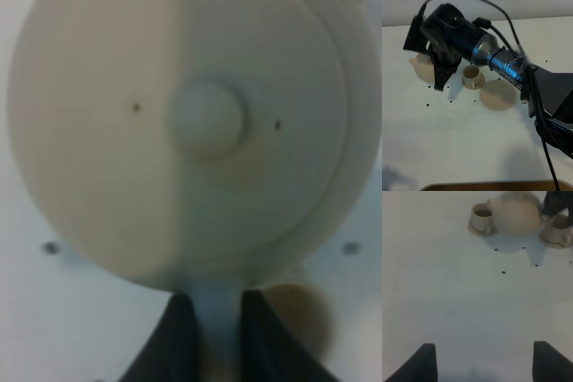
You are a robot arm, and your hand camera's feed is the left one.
depth from camera for the surface at (x=350, y=274)
Use inches. Leave out the unit.
10.6
Along the viewing direction, how far away is the surface at (x=172, y=364), in inches? Leave out the unit.
3.3
From where the camera stands, is the surface at (x=361, y=353) or the surface at (x=19, y=293) closer?
surface at (x=19, y=293)
What is the distance between the surface at (x=6, y=63) and the surface at (x=19, y=293), measured point to point, in inches? Leave out the unit.
4.0
How far from the camera would you say the surface at (x=96, y=281) is, in inches? Leave out the unit.
9.0
Find the depth of the surface at (x=0, y=49). Use inches. Leave out the unit.
8.1
How far do you reckon the surface at (x=361, y=353) is from the surface at (x=172, y=364), in inches? Leave out the unit.
8.9
